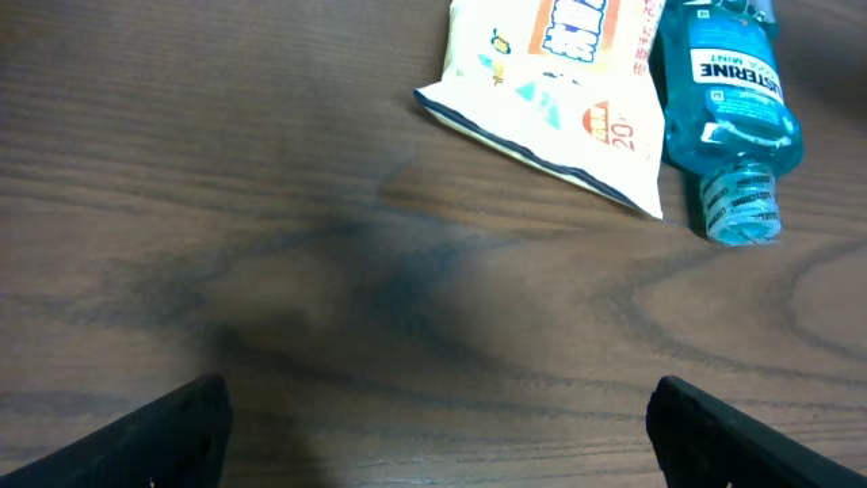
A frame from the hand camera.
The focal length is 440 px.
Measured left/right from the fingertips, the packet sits 5.3 centimeters right.
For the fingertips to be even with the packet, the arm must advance 15.0 centimeters.
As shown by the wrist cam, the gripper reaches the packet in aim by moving up.
